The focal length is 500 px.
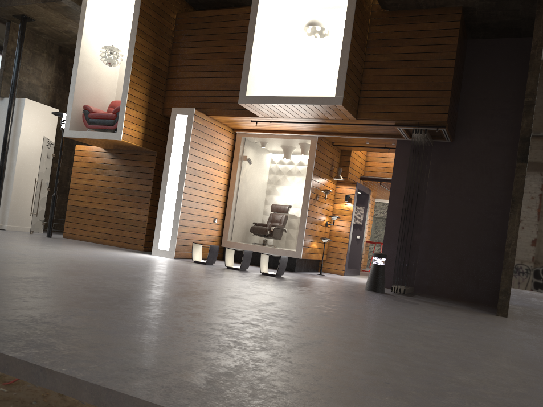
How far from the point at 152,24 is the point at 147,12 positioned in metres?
0.27

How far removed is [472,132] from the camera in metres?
9.86

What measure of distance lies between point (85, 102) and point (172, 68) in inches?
80.6

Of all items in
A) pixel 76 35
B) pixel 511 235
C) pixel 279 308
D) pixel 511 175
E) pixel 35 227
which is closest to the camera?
pixel 279 308

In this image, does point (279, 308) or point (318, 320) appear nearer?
point (318, 320)

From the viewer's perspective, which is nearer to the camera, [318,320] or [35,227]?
[318,320]

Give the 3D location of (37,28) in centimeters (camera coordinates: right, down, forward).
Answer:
(-583, -437, 1281)

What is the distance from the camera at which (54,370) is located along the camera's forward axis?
2245mm

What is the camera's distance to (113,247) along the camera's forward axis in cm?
1118

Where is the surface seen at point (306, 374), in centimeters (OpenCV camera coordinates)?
(20, 95, 276)

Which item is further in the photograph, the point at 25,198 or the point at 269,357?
the point at 25,198

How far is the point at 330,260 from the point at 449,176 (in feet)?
12.2

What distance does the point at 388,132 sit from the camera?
10.1m

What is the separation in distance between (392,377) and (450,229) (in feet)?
24.3

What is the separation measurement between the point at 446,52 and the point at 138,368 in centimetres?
816

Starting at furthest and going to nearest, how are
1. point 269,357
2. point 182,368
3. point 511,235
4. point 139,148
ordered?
point 139,148
point 511,235
point 269,357
point 182,368

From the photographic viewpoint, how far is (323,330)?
4.24 m

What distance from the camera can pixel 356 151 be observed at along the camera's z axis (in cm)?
1291

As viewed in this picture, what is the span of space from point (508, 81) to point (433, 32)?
1921mm

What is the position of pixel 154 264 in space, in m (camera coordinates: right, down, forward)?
(-1.91, 1.01, 8.21)

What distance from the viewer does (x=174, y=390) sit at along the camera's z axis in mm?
2193

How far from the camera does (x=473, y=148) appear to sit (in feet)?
32.2

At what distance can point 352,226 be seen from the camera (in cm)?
1235
